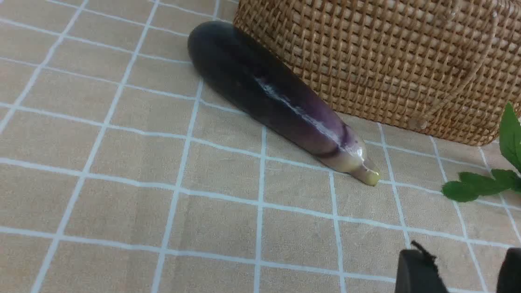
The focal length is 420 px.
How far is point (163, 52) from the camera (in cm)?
32.7
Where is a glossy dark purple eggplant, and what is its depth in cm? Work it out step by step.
Location: (275, 101)
Edge pixels: (190, 33), (367, 165)
Size in the image = sqrt((367 - 190)**2 + (165 - 33)**2) = 221 px
Actual size ~ 15.7 cm
Depth = focal length * actual size / size in the image = 420 * 15.7 / 221 = 29.8 cm
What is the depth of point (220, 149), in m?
0.275
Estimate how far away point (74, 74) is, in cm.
27.6
